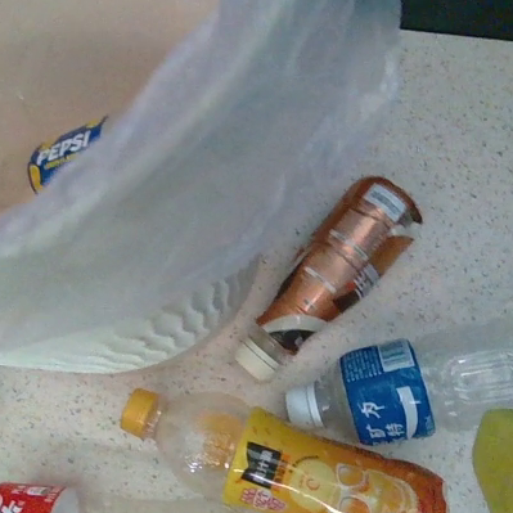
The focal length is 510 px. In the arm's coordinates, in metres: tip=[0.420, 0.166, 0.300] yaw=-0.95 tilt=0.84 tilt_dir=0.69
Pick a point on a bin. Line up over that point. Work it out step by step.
Bin: pixel (189, 193)
Spot straight below the gripper: (251, 444)
Gap right in the picture ~ -0.006 m
Gap up in the picture ~ 0.048 m
Picture right, in the arm's axes = (cos(yaw), sin(yaw)) = (cos(-0.95), sin(-0.95)) = (0.582, -0.813)
Picture up, in the arm's axes = (-sin(yaw), cos(yaw)) = (0.813, 0.582)
Move = gap right * picture right + gap up * picture up = -0.006 * (0.582, -0.813) + 0.048 * (0.813, 0.582) = (0.036, 0.033) m
Target = tip + move = (0.420, 0.166) + (0.036, 0.033) = (0.456, 0.199) m
Distance to move = sqrt(0.036**2 + 0.033**2) = 0.049 m
Lined up already (within 0.02 m)? 0.049 >= 0.02, so no
